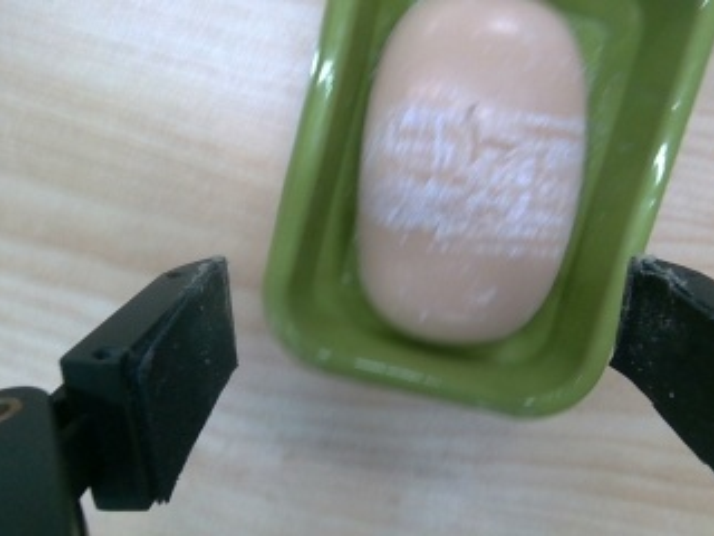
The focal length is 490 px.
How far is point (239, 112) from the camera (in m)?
0.146
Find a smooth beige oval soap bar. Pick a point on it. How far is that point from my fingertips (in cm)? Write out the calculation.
Where the fingertips would meet: pixel (436, 295), depth ≈ 11.2 cm
Smooth beige oval soap bar: pixel (476, 112), depth ≈ 11.0 cm
Forward = object depth - fingertip depth = 11.0 - 11.2 = -0.2 cm
Right of the fingertips ≈ 0.9 cm
Down from the fingertips ≈ -4.2 cm
Total distance = sqrt(forward^2 + right^2 + down^2) = sqrt((-0.2)^2 + 0.9^2 + (-4.2)^2) = 4.3 cm
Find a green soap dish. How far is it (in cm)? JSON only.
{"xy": [529, 374], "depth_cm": 13.7}
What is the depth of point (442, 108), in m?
0.110
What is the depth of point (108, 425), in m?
0.064
